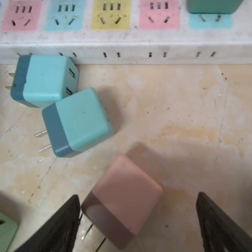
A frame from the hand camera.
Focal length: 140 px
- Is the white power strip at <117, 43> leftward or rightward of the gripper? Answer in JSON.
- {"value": "left"}
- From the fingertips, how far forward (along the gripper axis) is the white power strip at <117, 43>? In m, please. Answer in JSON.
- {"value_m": 0.072}
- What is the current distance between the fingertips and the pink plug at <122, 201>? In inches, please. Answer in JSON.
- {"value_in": 0.3}
